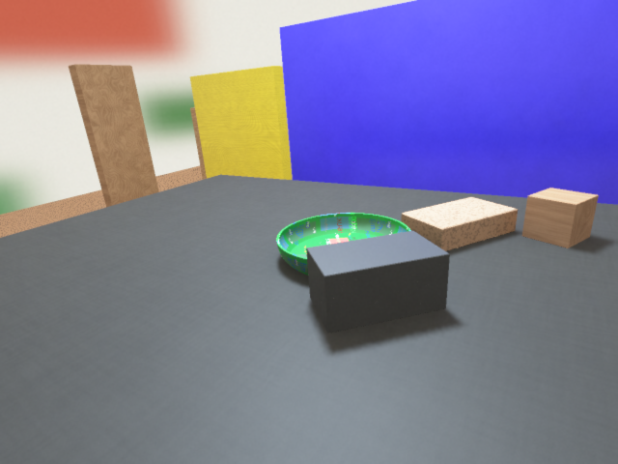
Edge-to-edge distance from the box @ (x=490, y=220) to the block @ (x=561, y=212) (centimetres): 1.1
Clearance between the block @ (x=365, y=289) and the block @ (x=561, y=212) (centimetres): 14.2
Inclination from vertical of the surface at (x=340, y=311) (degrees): 0
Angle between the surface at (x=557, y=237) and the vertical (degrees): 0
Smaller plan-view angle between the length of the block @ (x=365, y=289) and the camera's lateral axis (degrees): 14
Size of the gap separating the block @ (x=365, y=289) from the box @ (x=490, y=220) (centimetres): 5.8
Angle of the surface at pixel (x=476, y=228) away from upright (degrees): 0
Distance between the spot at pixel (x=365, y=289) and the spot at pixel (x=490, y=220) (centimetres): 18.5
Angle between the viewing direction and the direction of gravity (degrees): 70
